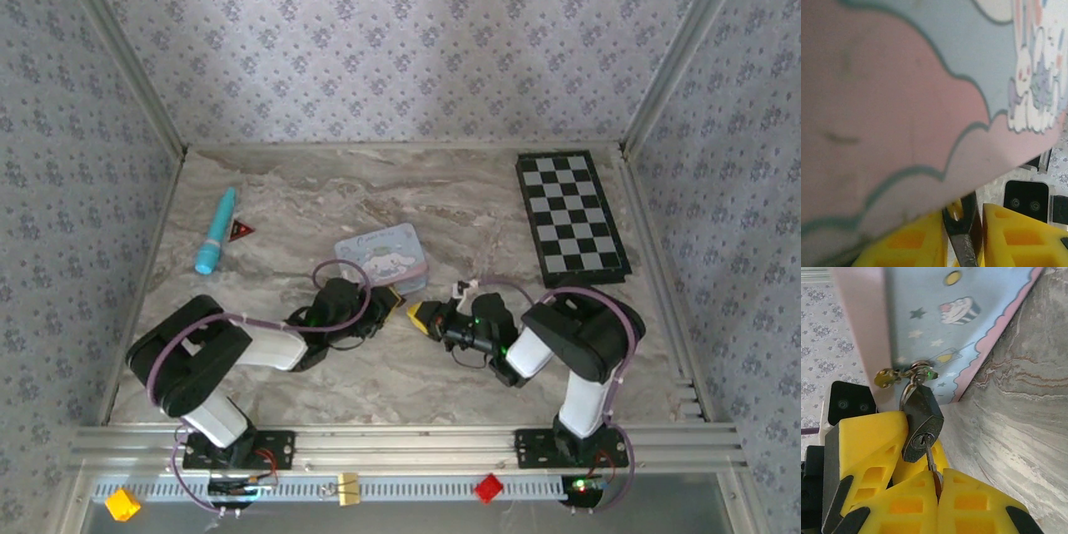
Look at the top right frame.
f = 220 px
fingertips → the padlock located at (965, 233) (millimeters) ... 26
